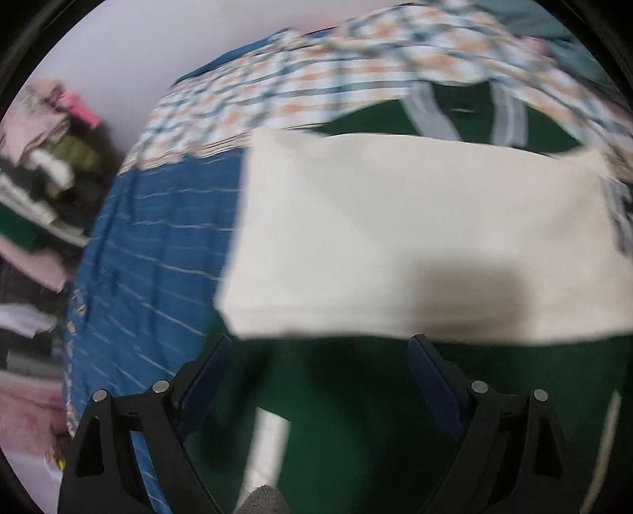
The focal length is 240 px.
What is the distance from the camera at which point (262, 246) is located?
216mm

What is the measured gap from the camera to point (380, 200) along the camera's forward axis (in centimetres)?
20.3

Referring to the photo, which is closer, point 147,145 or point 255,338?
point 255,338

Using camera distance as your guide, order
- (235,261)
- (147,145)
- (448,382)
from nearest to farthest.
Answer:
(448,382) → (235,261) → (147,145)

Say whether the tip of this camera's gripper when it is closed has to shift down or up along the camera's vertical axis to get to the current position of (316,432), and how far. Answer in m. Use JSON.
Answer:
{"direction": "down", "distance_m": 0.097}

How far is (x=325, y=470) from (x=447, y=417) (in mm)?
144

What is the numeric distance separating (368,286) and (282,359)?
0.093 metres

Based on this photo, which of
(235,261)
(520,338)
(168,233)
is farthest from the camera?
(168,233)

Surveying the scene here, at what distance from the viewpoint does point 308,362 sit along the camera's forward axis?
0.608 ft

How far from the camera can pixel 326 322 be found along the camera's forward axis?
18.9 cm

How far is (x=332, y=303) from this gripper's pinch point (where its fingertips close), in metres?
0.062

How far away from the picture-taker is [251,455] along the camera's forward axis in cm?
16.8

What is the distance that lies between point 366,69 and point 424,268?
0.395 m

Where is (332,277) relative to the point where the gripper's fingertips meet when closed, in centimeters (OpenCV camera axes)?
(1.0, -2.8, 6.6)

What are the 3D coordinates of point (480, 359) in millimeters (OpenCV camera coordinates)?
(125, 71, 150)

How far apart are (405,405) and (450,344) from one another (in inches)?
2.31

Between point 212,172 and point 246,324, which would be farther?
point 212,172

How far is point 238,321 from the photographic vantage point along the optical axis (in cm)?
20.1

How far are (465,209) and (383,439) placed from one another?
0.200 m

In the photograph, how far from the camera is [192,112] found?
1.463 ft

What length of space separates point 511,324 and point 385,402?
4.72 inches

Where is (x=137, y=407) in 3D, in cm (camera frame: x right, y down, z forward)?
(-6.0, 4.6, 5.3)

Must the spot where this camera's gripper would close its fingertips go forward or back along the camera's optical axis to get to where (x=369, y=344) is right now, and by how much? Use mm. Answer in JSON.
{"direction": "forward", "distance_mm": 48}

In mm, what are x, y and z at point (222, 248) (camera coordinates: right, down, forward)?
(-122, -25, 285)

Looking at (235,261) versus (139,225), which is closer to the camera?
(235,261)

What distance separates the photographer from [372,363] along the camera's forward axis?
173 millimetres
